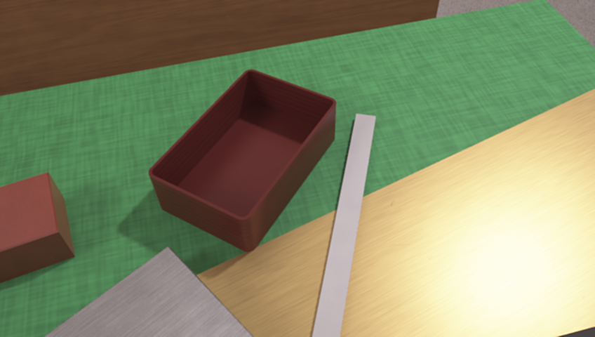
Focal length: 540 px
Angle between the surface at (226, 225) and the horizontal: 90 degrees
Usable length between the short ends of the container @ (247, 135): 0.102 metres
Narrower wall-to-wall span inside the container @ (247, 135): 0.064 metres
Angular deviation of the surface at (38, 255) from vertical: 0 degrees
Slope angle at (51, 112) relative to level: 0 degrees
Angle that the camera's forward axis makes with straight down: 40 degrees
